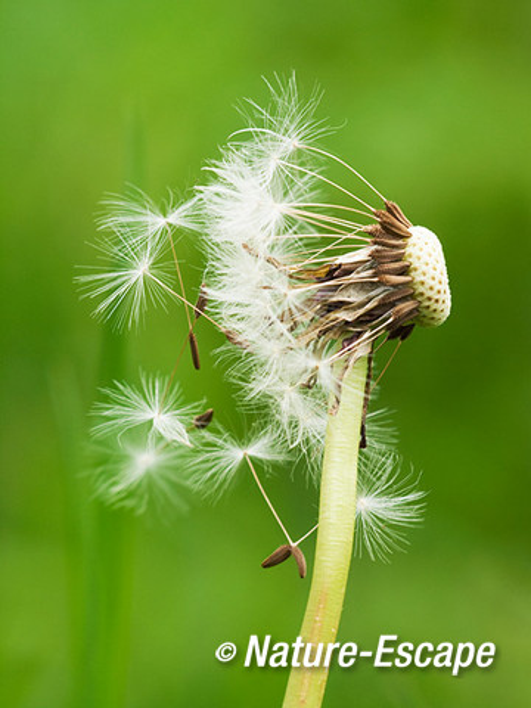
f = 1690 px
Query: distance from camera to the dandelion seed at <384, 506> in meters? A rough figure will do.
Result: 0.17 m
